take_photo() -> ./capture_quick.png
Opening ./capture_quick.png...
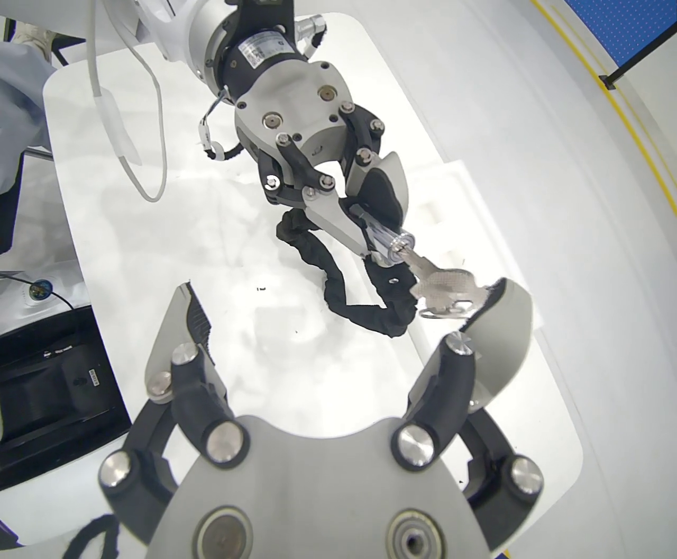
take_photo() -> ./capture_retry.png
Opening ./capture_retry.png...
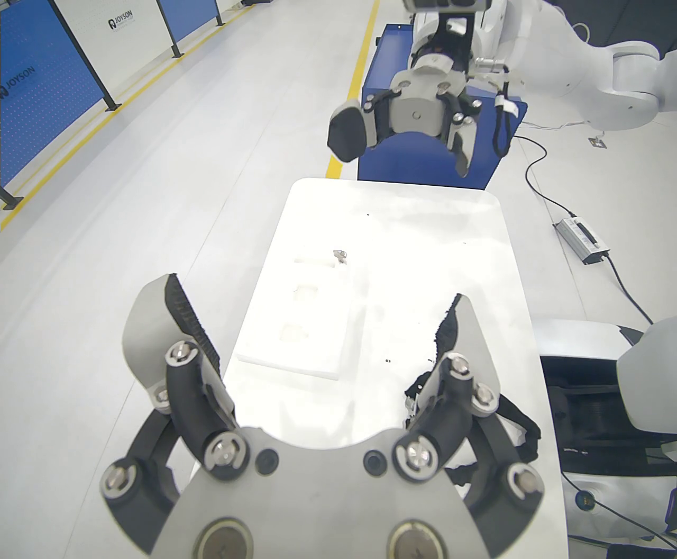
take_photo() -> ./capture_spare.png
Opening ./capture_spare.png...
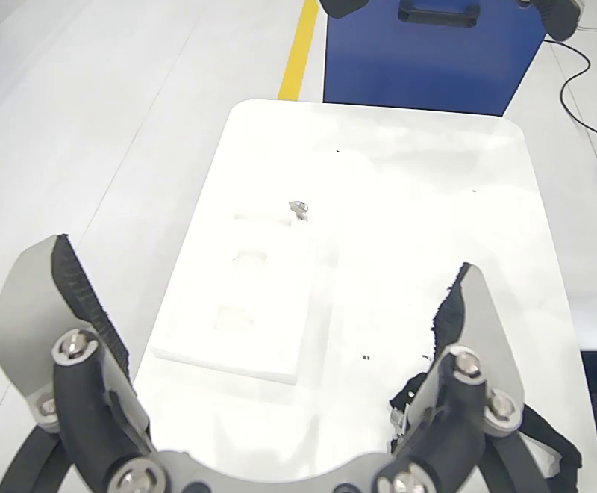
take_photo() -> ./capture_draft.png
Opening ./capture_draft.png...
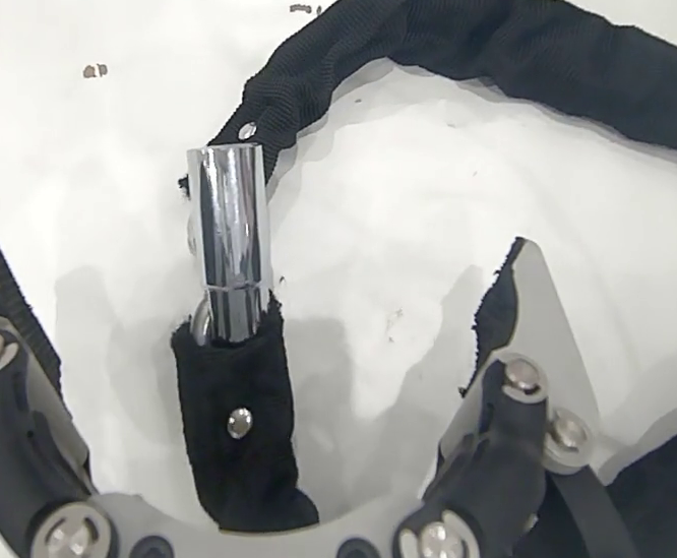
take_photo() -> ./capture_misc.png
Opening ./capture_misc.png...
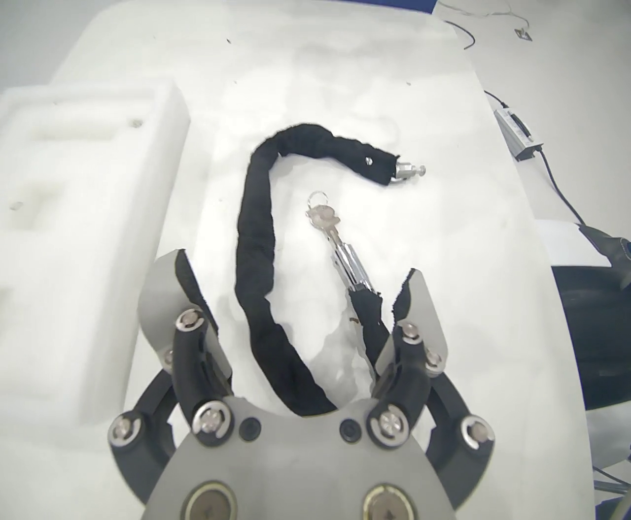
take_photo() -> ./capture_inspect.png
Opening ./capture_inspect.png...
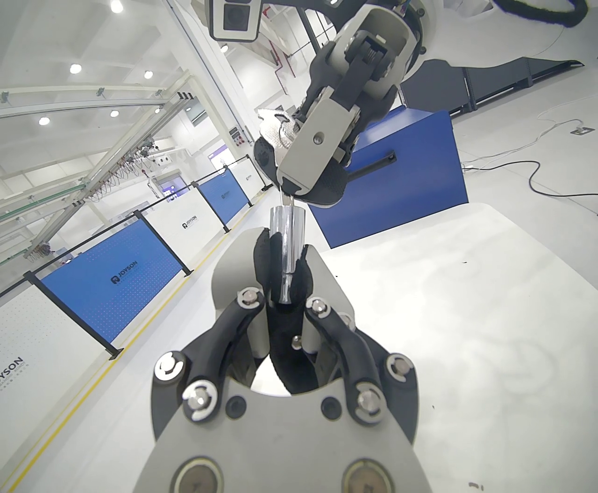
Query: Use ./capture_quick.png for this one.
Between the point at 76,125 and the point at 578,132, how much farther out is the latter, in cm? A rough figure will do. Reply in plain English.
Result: The depth gap between the point at 76,125 and the farther point at 578,132 is 116 cm.
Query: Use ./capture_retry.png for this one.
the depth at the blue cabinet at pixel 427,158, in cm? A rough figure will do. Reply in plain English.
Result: Along the camera's viewing axis, the blue cabinet at pixel 427,158 is 73 cm out.
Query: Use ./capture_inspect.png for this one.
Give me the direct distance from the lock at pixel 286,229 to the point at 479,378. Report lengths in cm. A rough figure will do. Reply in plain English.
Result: The straight-line distance between the lock at pixel 286,229 and the point at 479,378 is 30 cm.
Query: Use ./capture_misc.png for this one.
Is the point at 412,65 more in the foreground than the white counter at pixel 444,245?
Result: no
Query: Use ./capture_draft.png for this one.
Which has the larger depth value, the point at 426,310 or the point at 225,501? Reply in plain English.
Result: Comparing how far the point at 426,310 and the point at 225,501 are from the camera, the farther is the point at 426,310.
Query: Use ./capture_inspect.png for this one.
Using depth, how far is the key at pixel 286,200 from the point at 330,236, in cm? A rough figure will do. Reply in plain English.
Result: The straight-line distance between the key at pixel 286,200 and the point at 330,236 is 63 cm.
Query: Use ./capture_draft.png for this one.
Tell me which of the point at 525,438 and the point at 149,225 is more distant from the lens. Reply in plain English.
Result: As for the point at 525,438 and the point at 149,225, the farther away is the point at 149,225.
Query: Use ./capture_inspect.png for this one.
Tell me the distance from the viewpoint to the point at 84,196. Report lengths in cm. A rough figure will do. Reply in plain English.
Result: The camera is separated from the point at 84,196 by 447 cm.
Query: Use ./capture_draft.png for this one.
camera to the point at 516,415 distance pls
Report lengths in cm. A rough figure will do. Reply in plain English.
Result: Relative to the camera, the point at 516,415 sits at a depth of 9 cm.
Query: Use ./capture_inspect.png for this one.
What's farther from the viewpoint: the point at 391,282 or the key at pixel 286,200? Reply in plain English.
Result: In terms of distance to the camera, between the point at 391,282 and the key at pixel 286,200 the larger belongs to the point at 391,282.
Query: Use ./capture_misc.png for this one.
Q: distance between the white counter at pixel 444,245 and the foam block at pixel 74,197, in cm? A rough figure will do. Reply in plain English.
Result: A straight line from the white counter at pixel 444,245 to the foam block at pixel 74,197 would be 34 cm long.
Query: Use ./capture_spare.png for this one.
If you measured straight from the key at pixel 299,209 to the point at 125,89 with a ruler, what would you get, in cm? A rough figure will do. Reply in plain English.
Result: Straight-line distance, the key at pixel 299,209 to the point at 125,89: 170 cm.
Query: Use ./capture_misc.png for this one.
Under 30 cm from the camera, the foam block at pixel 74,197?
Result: yes
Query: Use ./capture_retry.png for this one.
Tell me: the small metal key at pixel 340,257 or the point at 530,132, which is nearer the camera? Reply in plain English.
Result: Between the small metal key at pixel 340,257 and the point at 530,132, the one that comes first in depth is the small metal key at pixel 340,257.
